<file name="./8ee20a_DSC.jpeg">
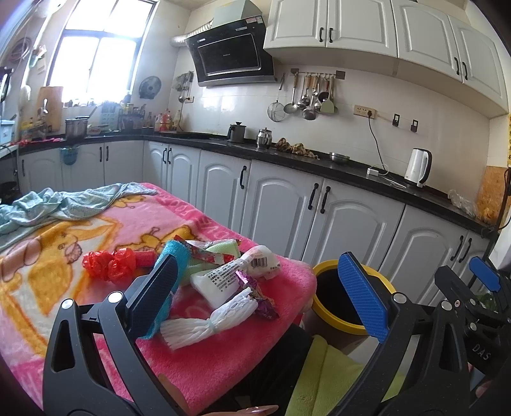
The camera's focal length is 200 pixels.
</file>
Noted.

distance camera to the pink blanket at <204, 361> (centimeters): 18
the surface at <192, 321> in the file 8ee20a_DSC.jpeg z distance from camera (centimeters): 21
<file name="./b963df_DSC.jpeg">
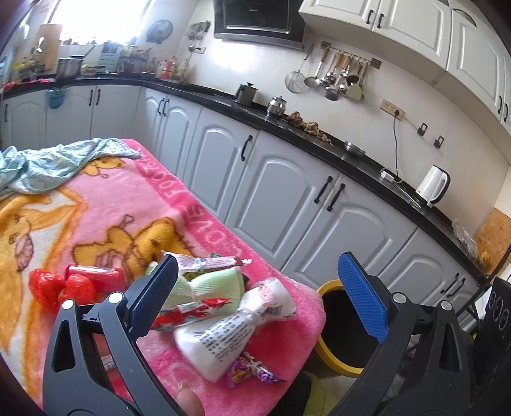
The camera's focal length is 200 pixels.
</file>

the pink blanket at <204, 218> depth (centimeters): 41
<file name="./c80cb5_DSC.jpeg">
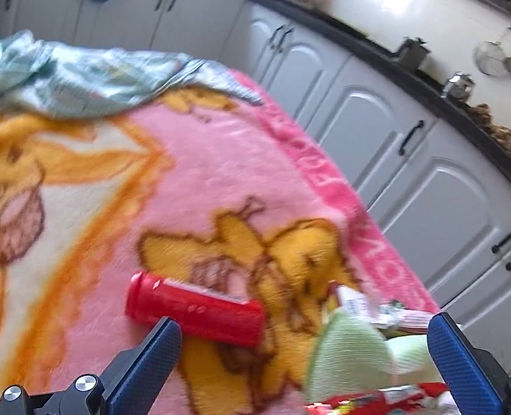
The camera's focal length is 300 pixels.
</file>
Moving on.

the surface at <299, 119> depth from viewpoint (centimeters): 115
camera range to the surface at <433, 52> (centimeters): 113
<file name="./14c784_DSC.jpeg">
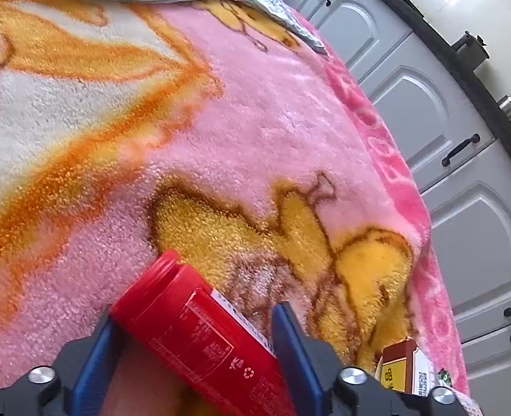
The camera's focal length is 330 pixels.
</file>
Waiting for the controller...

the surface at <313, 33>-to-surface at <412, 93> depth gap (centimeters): 34
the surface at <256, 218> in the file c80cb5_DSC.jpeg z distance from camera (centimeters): 30
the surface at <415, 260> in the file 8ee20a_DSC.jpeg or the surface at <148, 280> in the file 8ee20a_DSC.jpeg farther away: surface at <415, 260> in the file 8ee20a_DSC.jpeg
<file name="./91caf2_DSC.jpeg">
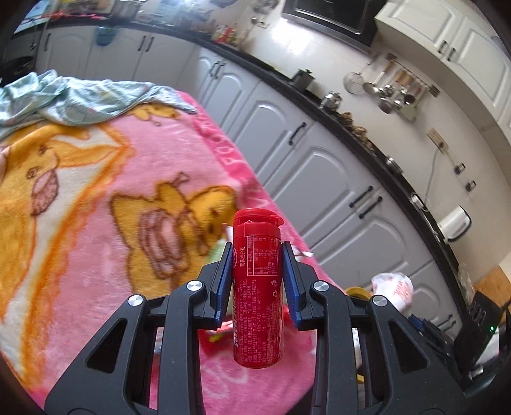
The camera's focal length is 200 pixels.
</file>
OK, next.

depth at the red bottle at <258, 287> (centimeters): 9
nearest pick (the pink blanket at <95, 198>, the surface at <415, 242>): pink blanket at <95, 198>
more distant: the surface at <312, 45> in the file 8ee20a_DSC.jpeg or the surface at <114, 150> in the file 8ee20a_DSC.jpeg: surface at <114, 150> in the file 8ee20a_DSC.jpeg
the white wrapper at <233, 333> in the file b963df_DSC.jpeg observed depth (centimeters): 17
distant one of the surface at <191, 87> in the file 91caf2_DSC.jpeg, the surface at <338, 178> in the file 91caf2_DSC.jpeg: surface at <191, 87> in the file 91caf2_DSC.jpeg
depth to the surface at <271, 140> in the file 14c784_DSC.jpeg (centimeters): 22
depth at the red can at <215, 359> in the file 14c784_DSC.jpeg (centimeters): 10
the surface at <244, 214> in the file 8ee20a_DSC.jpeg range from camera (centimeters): 112
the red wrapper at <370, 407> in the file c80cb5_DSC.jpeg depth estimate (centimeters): 14
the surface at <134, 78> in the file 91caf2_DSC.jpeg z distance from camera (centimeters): 105
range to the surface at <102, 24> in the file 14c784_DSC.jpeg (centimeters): 19
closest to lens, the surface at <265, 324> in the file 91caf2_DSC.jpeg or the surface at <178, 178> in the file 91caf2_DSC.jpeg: surface at <265, 324> in the file 91caf2_DSC.jpeg
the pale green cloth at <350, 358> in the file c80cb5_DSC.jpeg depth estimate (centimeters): 17
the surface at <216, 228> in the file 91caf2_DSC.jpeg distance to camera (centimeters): 28
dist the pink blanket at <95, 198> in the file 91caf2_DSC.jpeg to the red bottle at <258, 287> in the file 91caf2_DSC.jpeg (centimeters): 24
